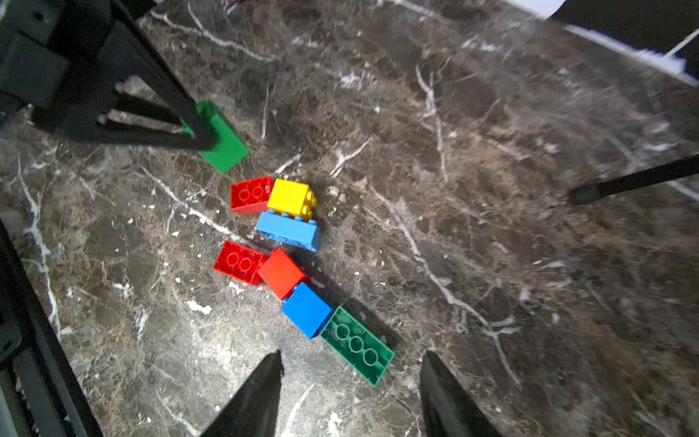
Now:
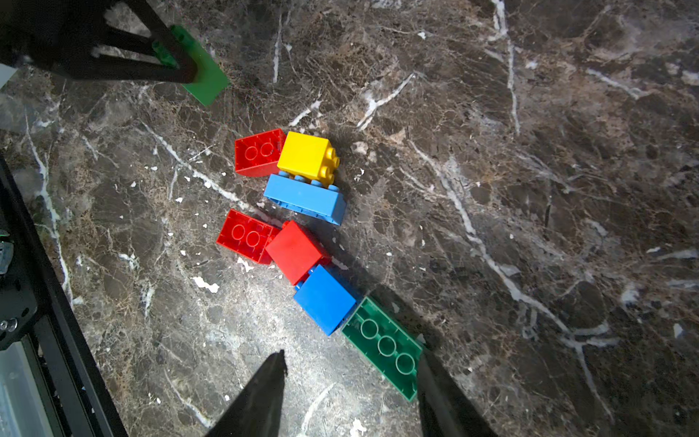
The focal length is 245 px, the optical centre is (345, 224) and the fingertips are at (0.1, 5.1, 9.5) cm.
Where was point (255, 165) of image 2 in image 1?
[247, 205]
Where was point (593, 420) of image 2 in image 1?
[507, 389]
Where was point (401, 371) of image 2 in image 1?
[367, 363]
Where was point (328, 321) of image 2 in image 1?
[309, 327]
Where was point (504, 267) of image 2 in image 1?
[441, 279]
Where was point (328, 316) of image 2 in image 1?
[309, 323]
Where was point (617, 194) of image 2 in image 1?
[512, 224]
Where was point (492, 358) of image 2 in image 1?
[436, 350]
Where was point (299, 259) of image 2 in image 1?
[285, 278]
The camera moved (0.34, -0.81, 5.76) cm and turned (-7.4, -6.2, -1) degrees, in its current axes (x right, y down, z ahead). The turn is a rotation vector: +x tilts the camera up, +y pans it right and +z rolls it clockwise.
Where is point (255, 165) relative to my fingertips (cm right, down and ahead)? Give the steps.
Same point in image 1: (247, 205)
Lens distortion: small
With the camera's turn undone = (247, 205) rotated by (7.4, 6.2, 1) degrees = (276, 172)
Shift in x = 276 - 255 = 21 px
Pixels from centre = 276 - 345 = -69 px
Depth = (focal length * move right - pixels from centre * move ahead) / shift = (245 * 0.34 - (-69) * 5.76) / 21 = (83.3 - (-397.44)) / 21 = 480.74 / 21 = 22.9 cm
Right of the camera: about -8.5 cm
Down from the camera: about -5.1 cm
Offset = (right, down, depth) - fingertips = (-8.5, -5.1, 22.9) - (0.1, 5.1, 9.5) = (-8.6, -10.2, 13.4) cm
Between the fingers? no
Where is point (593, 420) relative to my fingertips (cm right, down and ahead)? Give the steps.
Same point in image 1: (507, 389)
Lens distortion: small
With the camera's turn undone = (507, 389) rotated by (7.4, 6.2, 1) degrees = (530, 360)
Shift in x = 530 - 593 = -63 px
Pixels from centre = 530 - 345 = 185 px
Depth = (focal length * move right - pixels from centre * move ahead) / shift = (245 * 0.34 - 185 * 5.76) / (-63) = (83.3 - 1065.6) / (-63) = -982.3 / (-63) = 15.6 cm
Right of the camera: about 15.8 cm
Down from the camera: about 11.6 cm
Offset = (right, down, depth) - fingertips = (15.8, 11.6, 15.6) - (0.1, 5.1, 9.5) = (15.7, 6.5, 6.1) cm
Between the fingers? no
